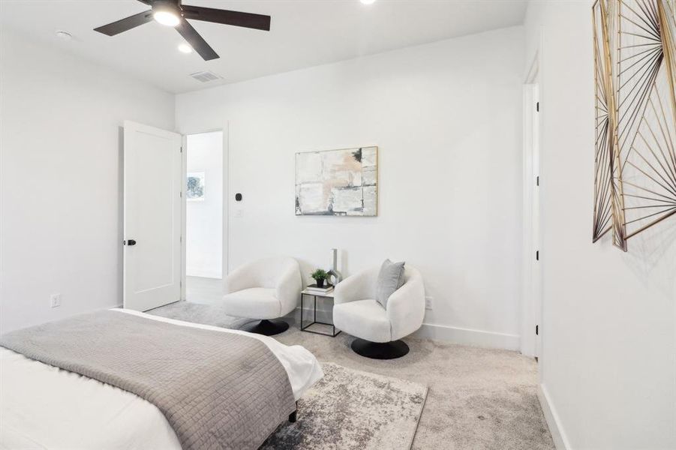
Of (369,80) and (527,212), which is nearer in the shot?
(527,212)

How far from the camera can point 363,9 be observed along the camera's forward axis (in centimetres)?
265

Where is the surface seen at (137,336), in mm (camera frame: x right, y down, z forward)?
(-1067, 593, 1691)

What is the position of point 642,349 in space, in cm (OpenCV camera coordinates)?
(83, 34, 86)

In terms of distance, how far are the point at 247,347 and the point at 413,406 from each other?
1.12 meters

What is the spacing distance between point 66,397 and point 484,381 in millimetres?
2418

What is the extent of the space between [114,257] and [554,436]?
447cm

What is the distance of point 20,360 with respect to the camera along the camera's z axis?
144cm

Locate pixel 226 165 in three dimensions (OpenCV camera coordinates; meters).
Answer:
(-1.46, -0.78, 4.15)

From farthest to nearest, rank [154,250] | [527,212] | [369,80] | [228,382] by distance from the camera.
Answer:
[154,250] > [369,80] > [527,212] > [228,382]

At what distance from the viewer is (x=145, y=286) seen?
4.00 meters

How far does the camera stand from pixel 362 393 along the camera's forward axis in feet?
6.97

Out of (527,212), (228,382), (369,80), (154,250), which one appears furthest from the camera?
(154,250)

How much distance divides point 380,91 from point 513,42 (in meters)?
1.27

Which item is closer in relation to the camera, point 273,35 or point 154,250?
point 273,35

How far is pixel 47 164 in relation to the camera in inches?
126

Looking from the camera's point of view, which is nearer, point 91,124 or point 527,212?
point 527,212

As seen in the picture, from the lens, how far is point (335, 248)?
353cm

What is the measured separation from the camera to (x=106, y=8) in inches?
104

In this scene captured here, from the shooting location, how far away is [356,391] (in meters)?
2.14

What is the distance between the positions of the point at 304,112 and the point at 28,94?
2.66m

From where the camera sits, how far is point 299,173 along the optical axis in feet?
12.2

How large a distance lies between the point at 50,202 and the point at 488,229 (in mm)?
4335
